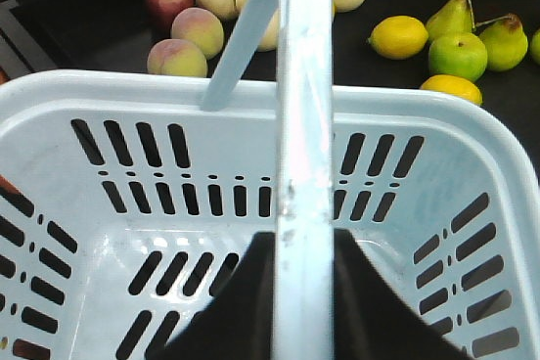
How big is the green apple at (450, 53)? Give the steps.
Real size: about 7.9 cm
Edges: (429, 50), (487, 60)
Size in pixels = sqrt((487 - 429)^2 + (60 - 50)^2) = 59 px
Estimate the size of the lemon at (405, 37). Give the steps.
Real size: about 8.7 cm
Edges: (369, 37), (427, 37)
Size in pixels = 427 - 369 = 58 px
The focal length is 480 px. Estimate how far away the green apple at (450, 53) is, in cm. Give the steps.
Distance = focal length * real size / size in pixels = 480 * 7.9 / 59 = 64.3 cm
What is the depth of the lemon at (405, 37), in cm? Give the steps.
Distance = focal length * real size / size in pixels = 480 * 8.7 / 58 = 72.0 cm
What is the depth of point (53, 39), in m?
0.732
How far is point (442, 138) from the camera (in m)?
0.264
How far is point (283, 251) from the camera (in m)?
0.108
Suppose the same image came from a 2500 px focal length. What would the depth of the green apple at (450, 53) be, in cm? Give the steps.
Distance = focal length * real size / size in pixels = 2500 * 7.9 / 59 = 334.7 cm
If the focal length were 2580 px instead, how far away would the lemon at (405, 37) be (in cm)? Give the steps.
Distance = focal length * real size / size in pixels = 2580 * 8.7 / 58 = 387.0 cm
